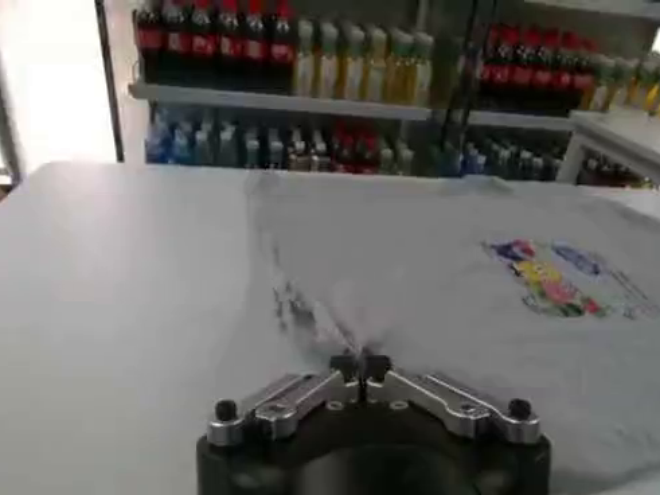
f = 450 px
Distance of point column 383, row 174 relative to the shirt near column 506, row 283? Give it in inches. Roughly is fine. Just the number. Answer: 41
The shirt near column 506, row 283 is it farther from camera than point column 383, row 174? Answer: No
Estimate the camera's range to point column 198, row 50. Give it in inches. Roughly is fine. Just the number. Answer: 48
